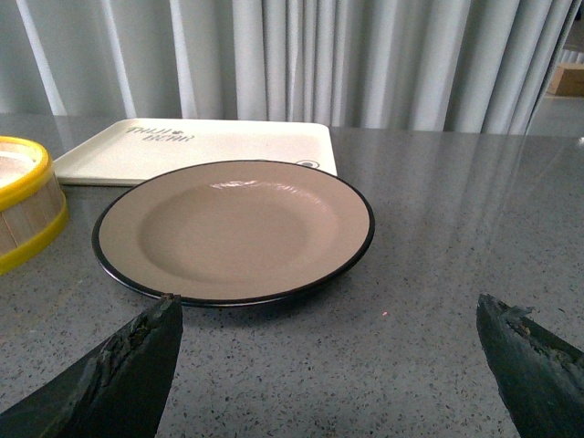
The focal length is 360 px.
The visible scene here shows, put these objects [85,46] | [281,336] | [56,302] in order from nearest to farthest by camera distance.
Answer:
[281,336] → [56,302] → [85,46]

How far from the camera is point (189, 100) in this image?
696 millimetres

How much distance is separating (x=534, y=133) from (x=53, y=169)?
2.607 feet

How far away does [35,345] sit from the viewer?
9.62 inches

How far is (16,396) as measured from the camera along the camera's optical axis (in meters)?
0.212

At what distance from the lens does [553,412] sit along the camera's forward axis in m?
0.074

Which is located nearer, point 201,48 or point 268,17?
point 268,17

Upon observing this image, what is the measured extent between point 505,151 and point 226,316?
0.560 metres

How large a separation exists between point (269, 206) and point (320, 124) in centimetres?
33.4

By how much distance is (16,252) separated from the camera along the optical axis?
1.040 ft

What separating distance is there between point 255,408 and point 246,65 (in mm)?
598

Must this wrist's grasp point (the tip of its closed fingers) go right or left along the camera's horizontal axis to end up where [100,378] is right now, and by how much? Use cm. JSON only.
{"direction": "left", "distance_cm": 4.4}

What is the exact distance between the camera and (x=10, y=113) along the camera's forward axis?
80.1 cm

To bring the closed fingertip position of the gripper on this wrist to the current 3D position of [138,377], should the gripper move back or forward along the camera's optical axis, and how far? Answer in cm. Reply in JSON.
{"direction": "back", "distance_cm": 2.4}

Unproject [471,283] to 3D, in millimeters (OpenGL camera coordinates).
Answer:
(152, -51, -306)

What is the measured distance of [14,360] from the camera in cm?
23.4

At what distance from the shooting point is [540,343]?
78 mm

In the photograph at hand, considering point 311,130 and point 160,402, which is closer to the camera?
point 160,402

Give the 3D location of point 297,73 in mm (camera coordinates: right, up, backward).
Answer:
(10, 272, -656)

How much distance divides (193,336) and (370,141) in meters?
0.500

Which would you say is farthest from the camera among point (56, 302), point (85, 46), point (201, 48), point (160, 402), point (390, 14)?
point (85, 46)

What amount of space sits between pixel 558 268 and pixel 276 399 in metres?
0.282

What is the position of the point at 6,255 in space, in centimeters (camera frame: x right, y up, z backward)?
(-24.6, -2.7, -31.0)

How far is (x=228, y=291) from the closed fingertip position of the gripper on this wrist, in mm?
137

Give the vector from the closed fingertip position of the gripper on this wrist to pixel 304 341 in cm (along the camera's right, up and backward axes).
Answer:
(0.0, -5.9, -14.8)

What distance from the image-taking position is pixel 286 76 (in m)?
0.664

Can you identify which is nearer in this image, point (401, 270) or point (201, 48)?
point (401, 270)
